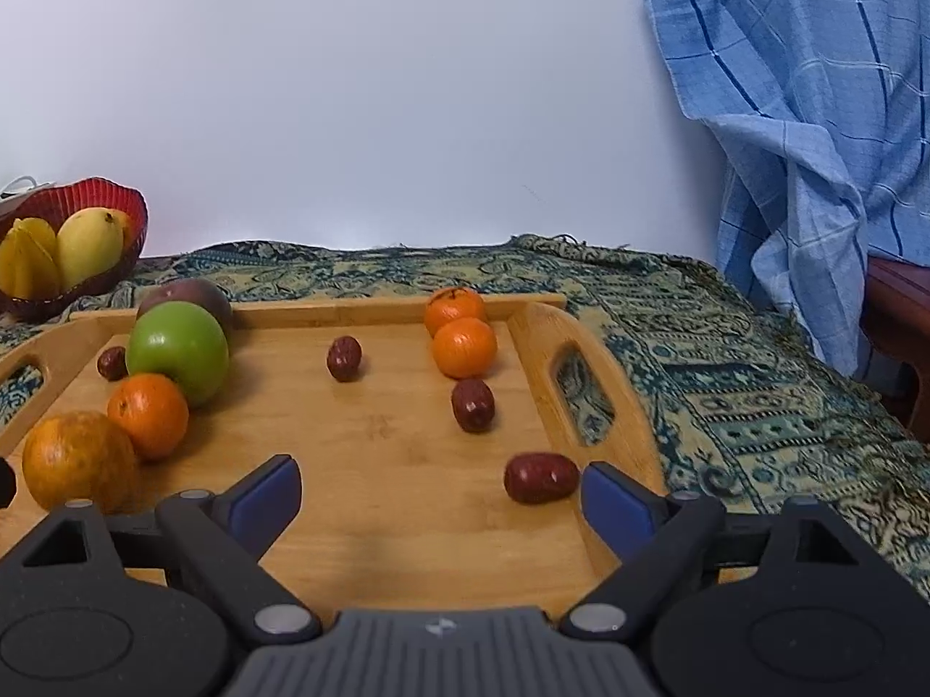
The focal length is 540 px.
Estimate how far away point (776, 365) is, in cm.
34.7
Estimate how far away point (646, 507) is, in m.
0.097
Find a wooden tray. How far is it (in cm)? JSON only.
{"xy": [406, 517], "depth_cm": 21.0}
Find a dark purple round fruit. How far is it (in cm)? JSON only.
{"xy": [471, 396], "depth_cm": 25.7}
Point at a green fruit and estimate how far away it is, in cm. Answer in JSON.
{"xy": [177, 341], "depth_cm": 24.9}
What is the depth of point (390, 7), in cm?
59.2
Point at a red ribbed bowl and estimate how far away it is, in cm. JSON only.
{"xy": [52, 204], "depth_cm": 53.9}
